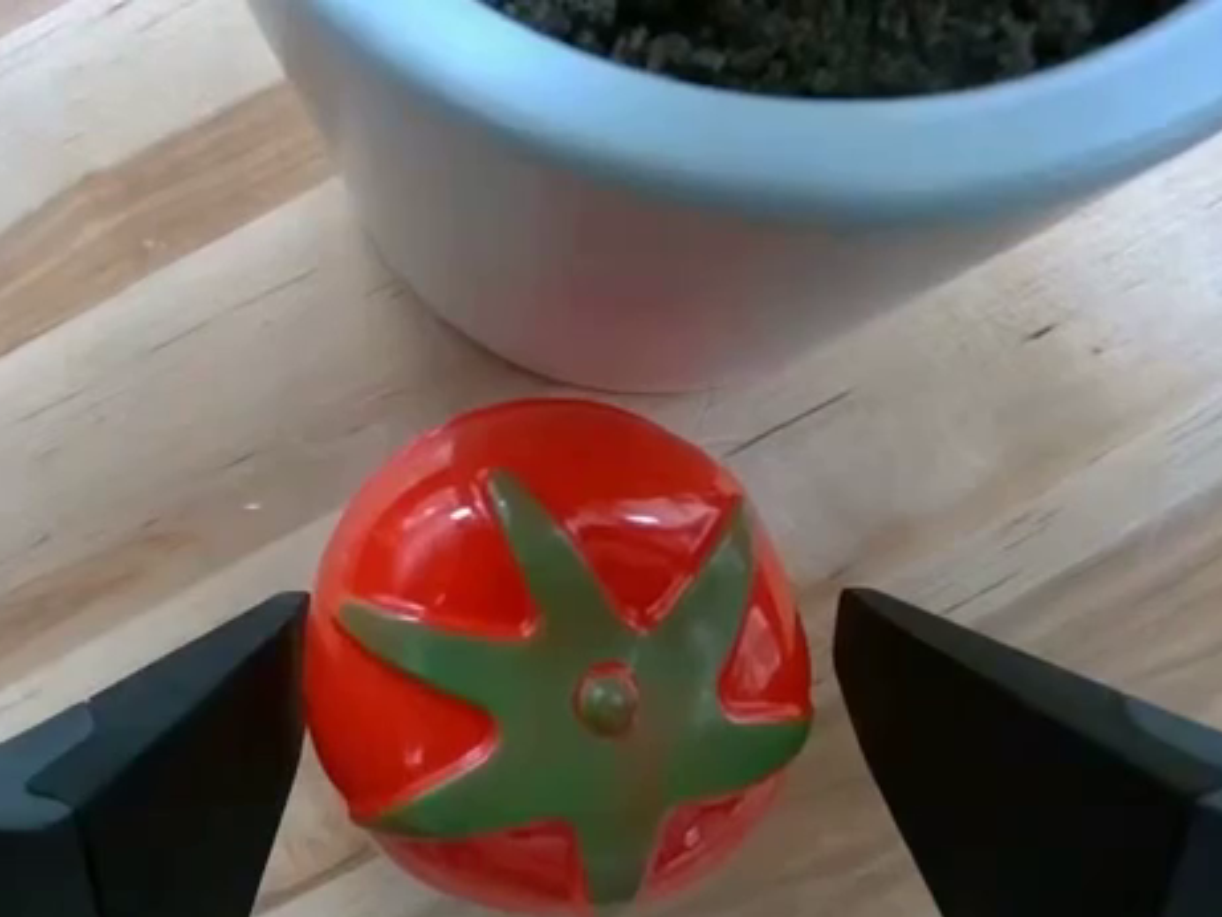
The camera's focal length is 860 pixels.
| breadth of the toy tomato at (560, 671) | 4.9 centimeters. |
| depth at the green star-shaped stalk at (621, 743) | 7.7 centimeters. |
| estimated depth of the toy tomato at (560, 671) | 7.7 centimeters. |
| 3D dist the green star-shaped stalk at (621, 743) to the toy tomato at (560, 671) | 0.8 centimeters. |
